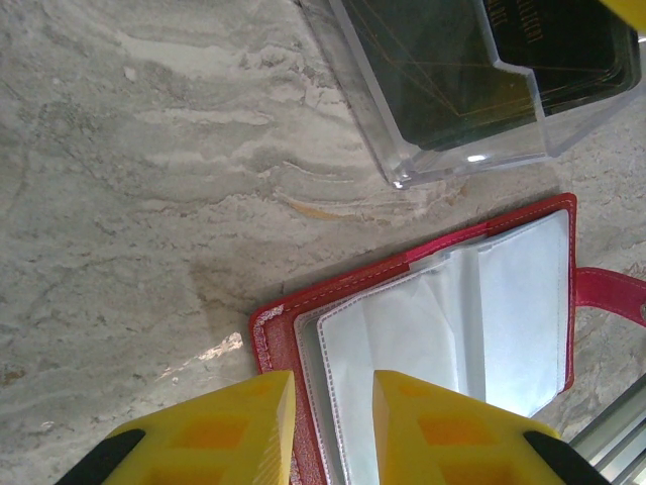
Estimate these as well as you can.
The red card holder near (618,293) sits sixteen centimetres from the gripper's fingertips.
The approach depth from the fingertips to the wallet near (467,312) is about six centimetres.
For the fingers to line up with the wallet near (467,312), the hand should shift five centimetres right.
